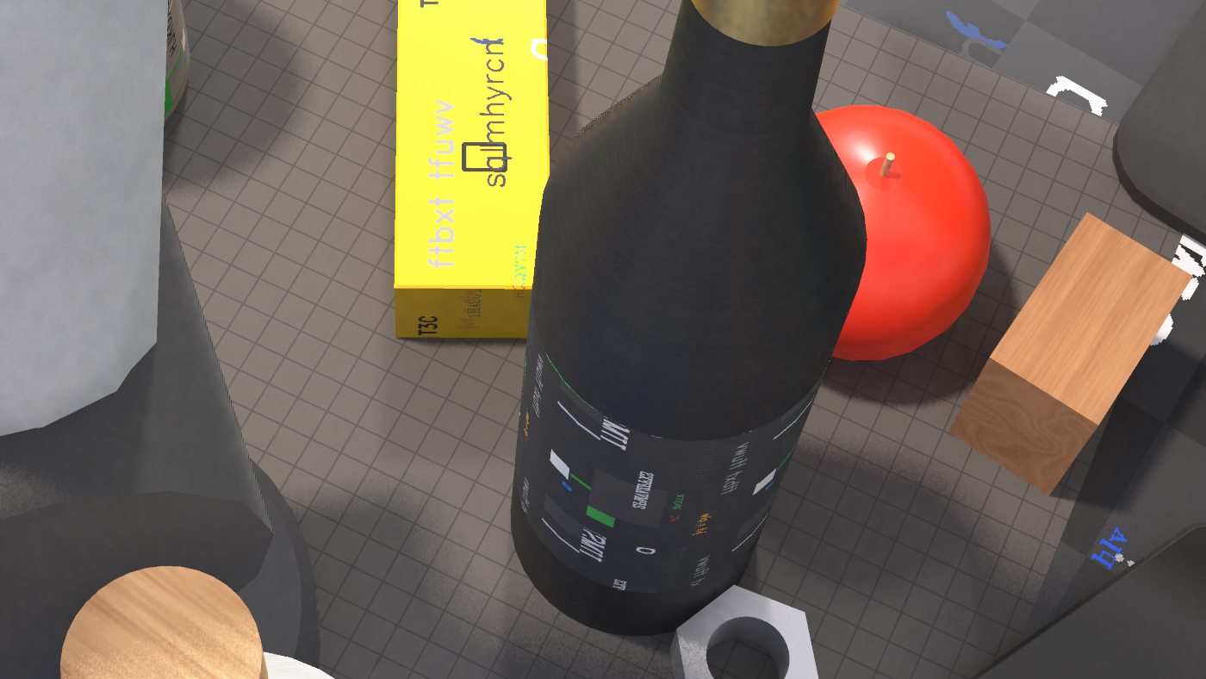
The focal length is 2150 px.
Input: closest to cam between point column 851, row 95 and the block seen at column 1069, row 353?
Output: The block seen at column 1069, row 353
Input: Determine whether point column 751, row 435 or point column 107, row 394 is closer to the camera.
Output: Point column 107, row 394
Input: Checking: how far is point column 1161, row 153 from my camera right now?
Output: 0.723 metres
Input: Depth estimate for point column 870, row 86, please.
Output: 0.738 metres
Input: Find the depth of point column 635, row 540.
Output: 0.574 metres
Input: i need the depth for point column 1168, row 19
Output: 0.760 metres
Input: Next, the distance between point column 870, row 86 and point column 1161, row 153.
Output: 0.100 metres
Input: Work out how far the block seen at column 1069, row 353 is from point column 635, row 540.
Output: 0.151 metres
